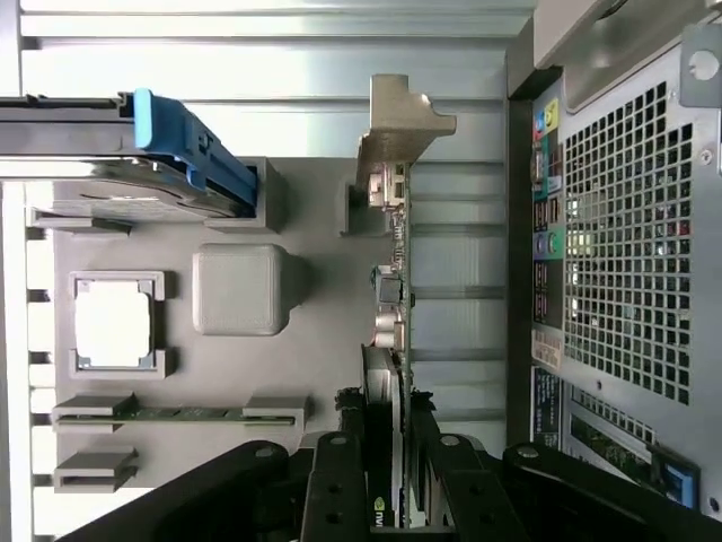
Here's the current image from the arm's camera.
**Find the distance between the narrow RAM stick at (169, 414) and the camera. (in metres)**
roughly 0.265 m

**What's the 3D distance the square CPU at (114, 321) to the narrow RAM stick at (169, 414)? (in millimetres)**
roughly 65 mm

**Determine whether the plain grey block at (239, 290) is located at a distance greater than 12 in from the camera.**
no

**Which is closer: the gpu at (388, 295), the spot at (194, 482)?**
the spot at (194, 482)

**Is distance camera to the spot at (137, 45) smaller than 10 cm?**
no

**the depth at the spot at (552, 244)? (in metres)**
roughly 0.245 m

